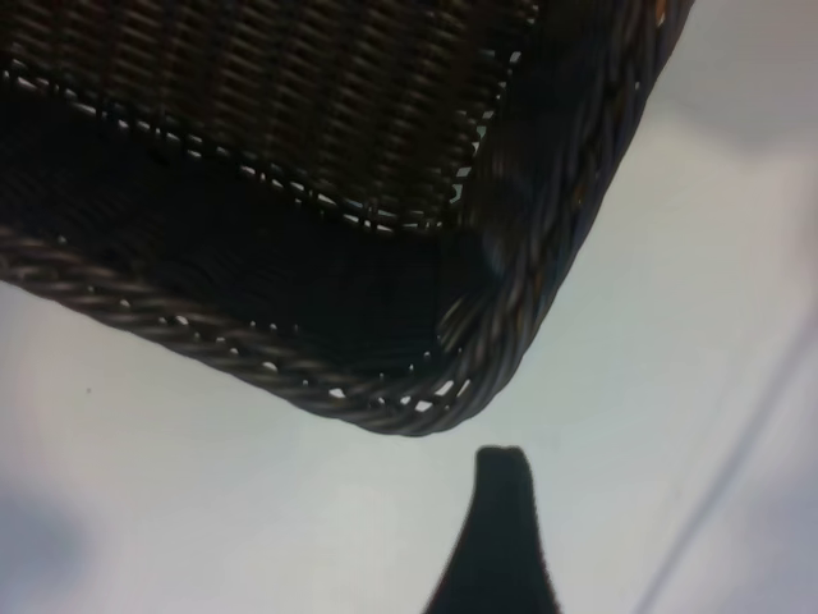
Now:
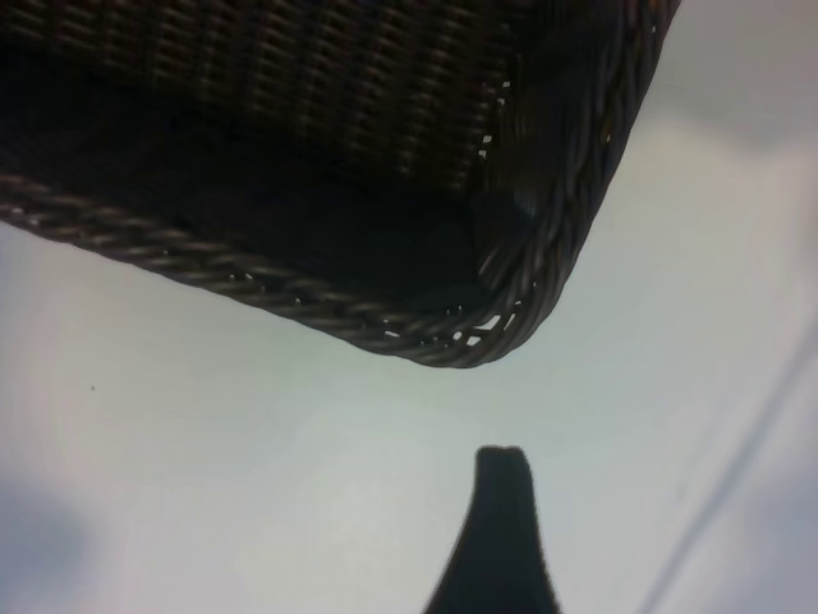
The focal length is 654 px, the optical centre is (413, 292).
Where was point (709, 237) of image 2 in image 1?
[703, 239]
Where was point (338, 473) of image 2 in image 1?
[334, 475]
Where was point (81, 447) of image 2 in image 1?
[77, 449]
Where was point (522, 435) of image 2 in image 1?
[517, 437]
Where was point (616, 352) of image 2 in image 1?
[611, 354]
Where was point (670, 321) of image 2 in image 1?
[664, 323]
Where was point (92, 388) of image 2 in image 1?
[88, 390]
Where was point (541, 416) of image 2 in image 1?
[536, 418]
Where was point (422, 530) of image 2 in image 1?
[418, 531]
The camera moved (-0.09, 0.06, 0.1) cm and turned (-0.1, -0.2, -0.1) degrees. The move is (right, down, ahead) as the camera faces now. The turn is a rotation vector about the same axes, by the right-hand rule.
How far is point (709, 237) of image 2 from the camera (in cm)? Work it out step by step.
Match in image 1: (703, 239)
Lens distortion: small
With the camera's turn undone = (703, 239) rotated by (0.1, 0.2, 0.1) degrees = (706, 238)
Disparity in x = 706 − 709 = -3 px, too small to triangulate
Depth by eye ≈ 27.7 cm
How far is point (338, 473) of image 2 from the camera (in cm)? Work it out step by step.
Match in image 1: (334, 475)
Lens distortion: small
With the camera's turn undone = (334, 475) rotated by (0.1, 0.2, 0.1) degrees = (336, 474)
Disparity in x = 336 − 338 = -2 px, too small to triangulate
Depth by eye ≈ 30.7 cm
